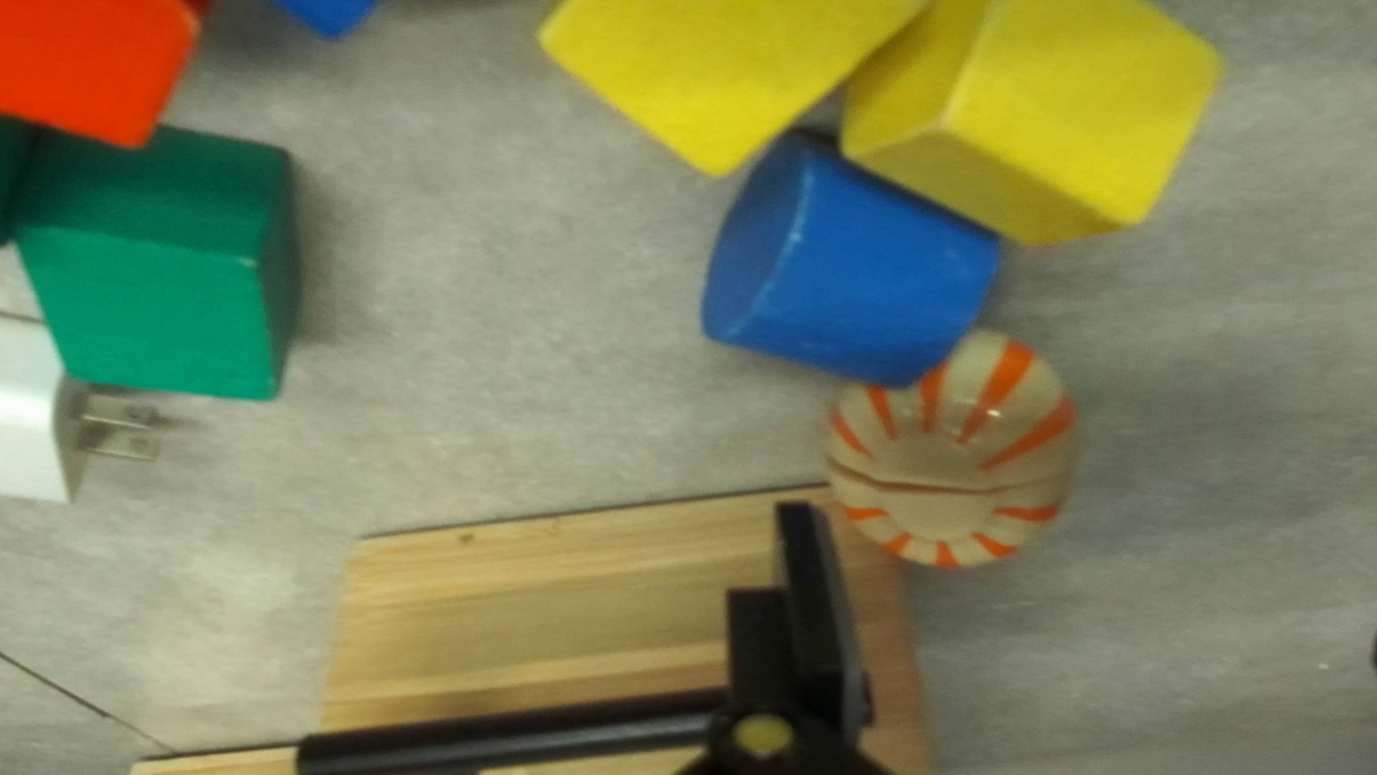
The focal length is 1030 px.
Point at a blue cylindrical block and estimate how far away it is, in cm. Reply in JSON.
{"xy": [853, 263], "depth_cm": 17.7}
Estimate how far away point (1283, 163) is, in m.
0.20
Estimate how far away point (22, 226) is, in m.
0.16
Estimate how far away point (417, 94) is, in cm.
17.4
